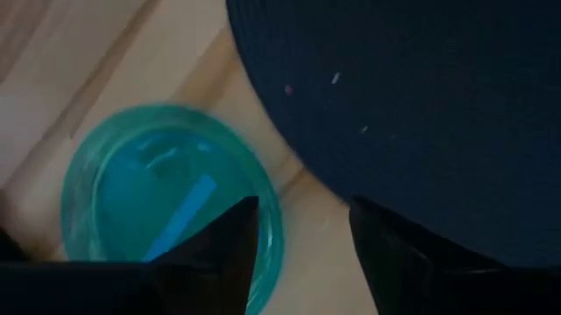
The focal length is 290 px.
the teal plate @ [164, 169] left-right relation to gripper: Left
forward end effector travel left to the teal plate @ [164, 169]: 7.6 cm
